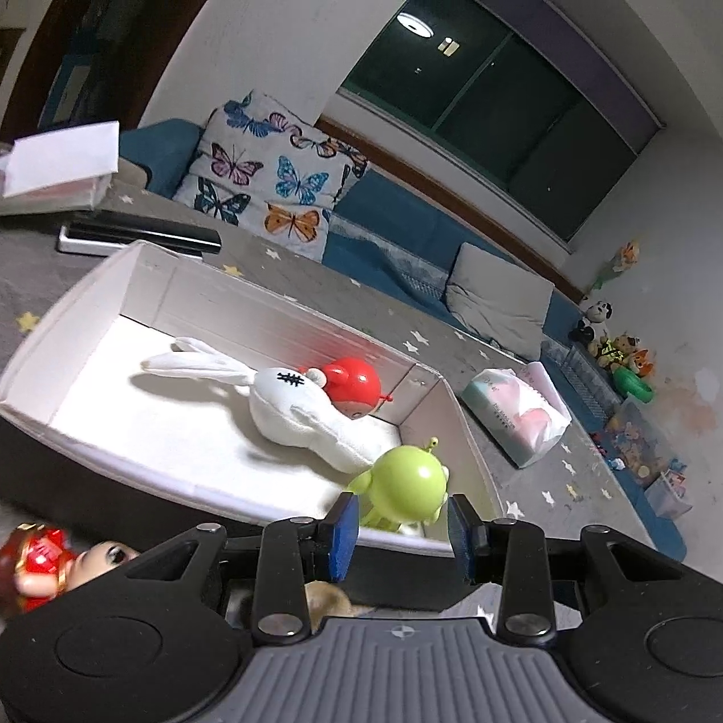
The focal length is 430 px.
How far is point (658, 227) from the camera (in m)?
2.305
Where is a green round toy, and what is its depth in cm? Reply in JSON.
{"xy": [410, 482], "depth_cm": 24.9}
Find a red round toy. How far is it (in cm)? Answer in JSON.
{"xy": [353, 380], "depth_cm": 31.5}
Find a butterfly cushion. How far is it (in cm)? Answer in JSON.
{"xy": [276, 183], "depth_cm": 137.0}
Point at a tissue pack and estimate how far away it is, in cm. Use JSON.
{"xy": [516, 417], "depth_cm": 48.3}
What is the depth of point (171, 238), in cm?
35.1
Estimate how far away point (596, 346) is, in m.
2.415
